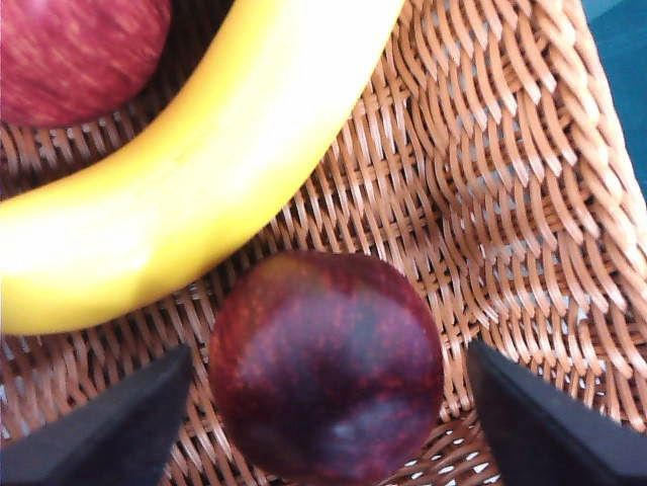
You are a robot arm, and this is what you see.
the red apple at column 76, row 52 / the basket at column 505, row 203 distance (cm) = 12.2
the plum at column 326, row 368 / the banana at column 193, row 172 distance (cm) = 6.0
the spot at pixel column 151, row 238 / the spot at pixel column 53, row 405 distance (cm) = 7.4
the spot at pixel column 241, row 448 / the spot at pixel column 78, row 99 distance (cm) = 9.3
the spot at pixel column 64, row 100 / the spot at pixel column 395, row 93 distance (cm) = 10.5
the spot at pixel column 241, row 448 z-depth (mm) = 108
